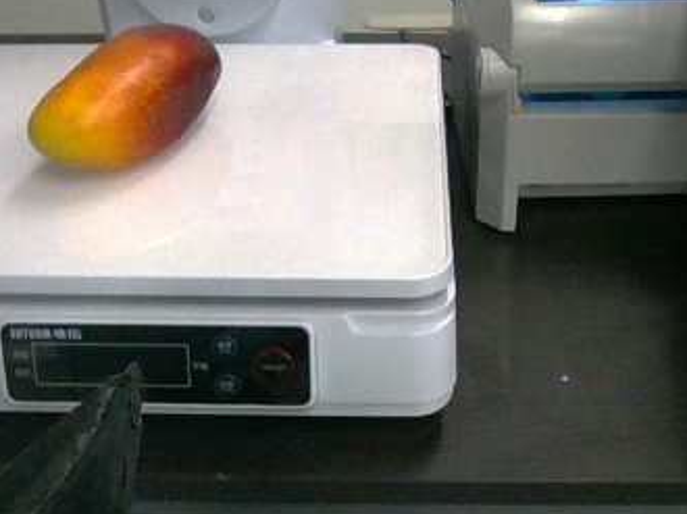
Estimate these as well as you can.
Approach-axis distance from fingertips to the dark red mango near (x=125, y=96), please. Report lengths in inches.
11.8 inches

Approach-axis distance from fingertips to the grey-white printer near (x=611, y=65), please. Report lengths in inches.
15.4 inches

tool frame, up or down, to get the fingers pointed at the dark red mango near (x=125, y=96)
down

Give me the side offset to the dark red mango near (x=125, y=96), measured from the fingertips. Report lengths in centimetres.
left by 14.4 centimetres

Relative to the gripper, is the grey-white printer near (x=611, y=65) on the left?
no

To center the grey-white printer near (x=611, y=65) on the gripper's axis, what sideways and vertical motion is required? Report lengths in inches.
right by 4.3 inches / down by 4.1 inches

